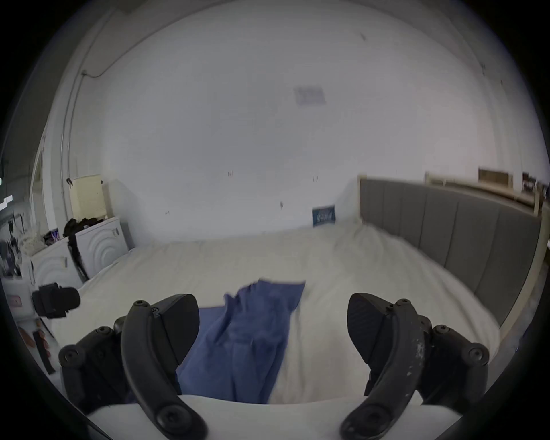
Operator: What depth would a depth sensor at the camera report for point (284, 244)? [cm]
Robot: 93.4 centimeters.
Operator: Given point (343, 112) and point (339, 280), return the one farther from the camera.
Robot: Point (343, 112).
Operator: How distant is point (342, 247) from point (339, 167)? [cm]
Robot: 66.8 centimeters.
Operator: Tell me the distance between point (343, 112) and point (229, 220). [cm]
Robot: 123.3 centimeters.
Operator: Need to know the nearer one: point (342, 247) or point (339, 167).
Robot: Point (342, 247).
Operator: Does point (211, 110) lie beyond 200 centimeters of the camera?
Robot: No.
